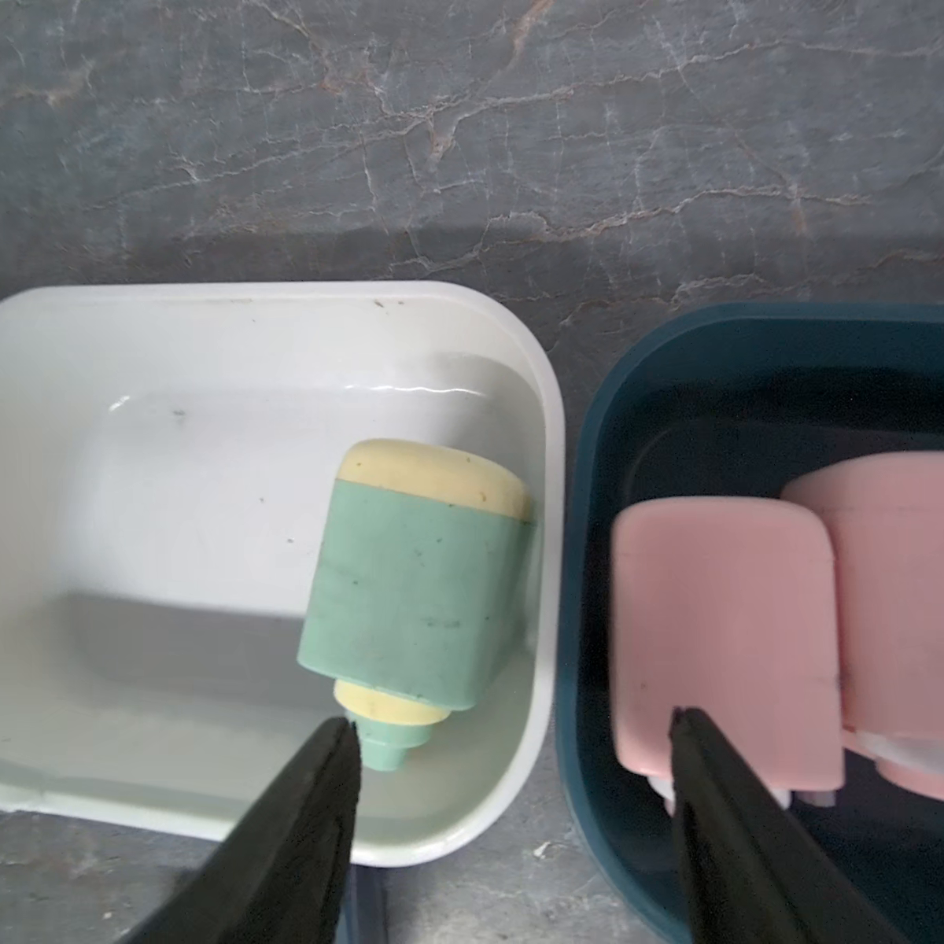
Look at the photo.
Which side of the fingers is the dark blue tray located at (749, 395) on, and how far over? Tell me briefly. -> 9.3 centimetres right to line up with the dark blue tray located at (749, 395).
Would a 7.9 centimetres advance of the TCP along its approach vector fall short of the dark blue tray located at (749, 395)? -> Yes
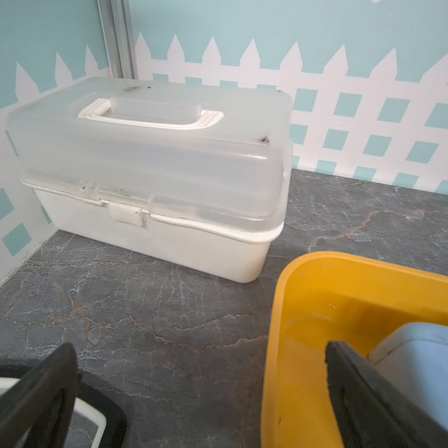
Which side of the fingers is the white bin located at (156, 167) on, and how far over? Tell me briefly. -> 3.1 centimetres left to line up with the white bin located at (156, 167).
Would a 20 centimetres advance of the TCP along its approach vector fall short of the white bin located at (156, 167)? -> No
